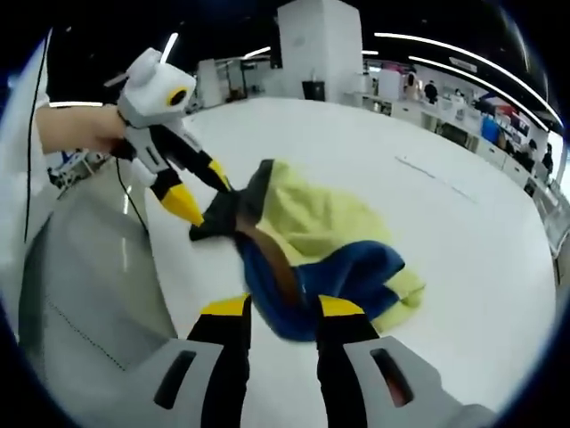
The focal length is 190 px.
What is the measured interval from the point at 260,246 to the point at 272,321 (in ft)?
0.265

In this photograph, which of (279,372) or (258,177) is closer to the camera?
(279,372)

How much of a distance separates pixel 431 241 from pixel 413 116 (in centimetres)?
225.9

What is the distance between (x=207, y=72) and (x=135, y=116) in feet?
25.187

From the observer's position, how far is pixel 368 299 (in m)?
0.144

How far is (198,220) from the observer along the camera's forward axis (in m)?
0.174

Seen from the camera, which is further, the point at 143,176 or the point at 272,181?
the point at 272,181

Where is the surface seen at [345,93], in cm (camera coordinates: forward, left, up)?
(244.0, -100.8, 192.8)

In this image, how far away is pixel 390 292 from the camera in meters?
0.147

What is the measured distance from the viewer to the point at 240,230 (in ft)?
0.766

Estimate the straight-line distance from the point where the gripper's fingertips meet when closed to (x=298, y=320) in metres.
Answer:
0.052

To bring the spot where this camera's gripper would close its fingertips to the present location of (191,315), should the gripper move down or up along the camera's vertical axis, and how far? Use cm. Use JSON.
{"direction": "down", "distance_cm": 5.7}

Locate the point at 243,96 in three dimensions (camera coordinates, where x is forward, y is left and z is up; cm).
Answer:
(643.6, 153.6, 472.2)

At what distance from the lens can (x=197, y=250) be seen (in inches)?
9.62

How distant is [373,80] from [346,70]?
1.926 feet

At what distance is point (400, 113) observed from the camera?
171.6 centimetres

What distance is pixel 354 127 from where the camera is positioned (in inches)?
25.82

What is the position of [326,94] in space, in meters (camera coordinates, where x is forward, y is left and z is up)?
(2.379, -0.672, 1.812)

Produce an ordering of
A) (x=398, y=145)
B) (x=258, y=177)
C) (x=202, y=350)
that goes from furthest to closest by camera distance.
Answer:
(x=398, y=145)
(x=258, y=177)
(x=202, y=350)

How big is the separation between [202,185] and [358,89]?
2680 millimetres

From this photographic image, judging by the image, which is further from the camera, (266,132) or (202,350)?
(266,132)

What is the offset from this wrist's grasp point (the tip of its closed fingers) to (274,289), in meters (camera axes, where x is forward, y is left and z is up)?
(0.045, 0.018, -0.017)

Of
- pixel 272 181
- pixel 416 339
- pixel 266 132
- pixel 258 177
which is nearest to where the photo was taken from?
pixel 416 339

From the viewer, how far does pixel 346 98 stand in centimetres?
250.8

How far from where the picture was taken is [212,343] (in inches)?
2.42

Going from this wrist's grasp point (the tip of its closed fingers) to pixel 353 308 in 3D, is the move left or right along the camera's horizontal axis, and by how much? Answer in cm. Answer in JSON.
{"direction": "right", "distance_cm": 2.5}

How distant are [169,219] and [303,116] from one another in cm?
76.0
